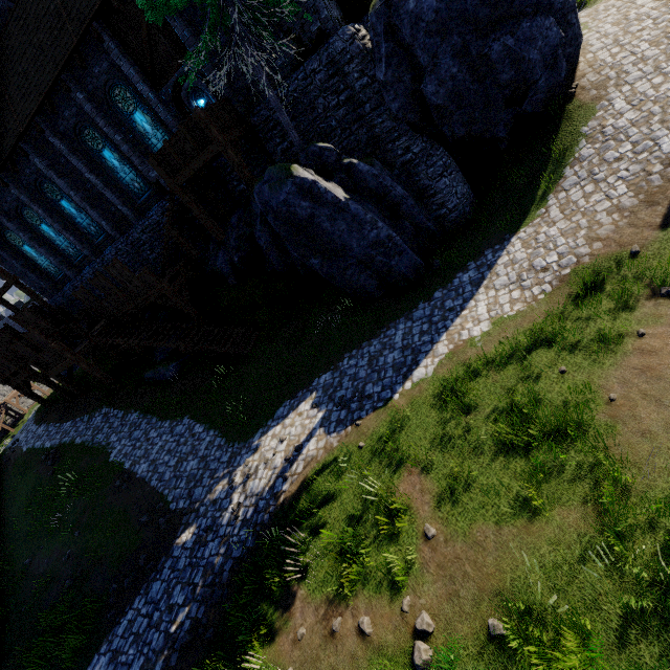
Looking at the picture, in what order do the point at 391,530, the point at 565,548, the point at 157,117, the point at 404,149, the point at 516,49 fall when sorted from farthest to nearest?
the point at 157,117 > the point at 404,149 > the point at 516,49 > the point at 391,530 > the point at 565,548

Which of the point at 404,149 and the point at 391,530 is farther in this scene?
the point at 404,149

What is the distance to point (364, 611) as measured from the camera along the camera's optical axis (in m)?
6.36

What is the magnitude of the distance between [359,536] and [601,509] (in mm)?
4579

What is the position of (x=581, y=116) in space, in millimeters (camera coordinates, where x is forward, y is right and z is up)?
(11367, 8366, 7406)

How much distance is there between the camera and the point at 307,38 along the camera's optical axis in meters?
12.6

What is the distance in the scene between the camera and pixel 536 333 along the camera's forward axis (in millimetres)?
8305

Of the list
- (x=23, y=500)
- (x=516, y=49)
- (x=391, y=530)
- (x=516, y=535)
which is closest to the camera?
(x=516, y=535)

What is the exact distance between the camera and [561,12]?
10852 mm

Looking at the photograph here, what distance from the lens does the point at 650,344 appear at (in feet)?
22.1

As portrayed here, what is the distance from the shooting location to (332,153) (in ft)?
39.8

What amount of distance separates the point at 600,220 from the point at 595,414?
587 centimetres

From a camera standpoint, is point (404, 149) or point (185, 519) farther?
point (404, 149)

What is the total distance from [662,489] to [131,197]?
23.2 meters

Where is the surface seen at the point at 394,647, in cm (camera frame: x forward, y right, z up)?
(574, 101, -535)

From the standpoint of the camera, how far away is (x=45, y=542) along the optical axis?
14.9 metres

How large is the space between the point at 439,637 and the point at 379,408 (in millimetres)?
5102

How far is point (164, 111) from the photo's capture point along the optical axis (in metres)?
14.8

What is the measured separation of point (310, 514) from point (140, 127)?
18.3 m

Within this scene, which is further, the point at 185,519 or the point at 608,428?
the point at 185,519

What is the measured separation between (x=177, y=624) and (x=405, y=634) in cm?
634

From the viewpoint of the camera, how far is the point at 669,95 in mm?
9641

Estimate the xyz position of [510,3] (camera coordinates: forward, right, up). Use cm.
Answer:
(1006, 527, 995)
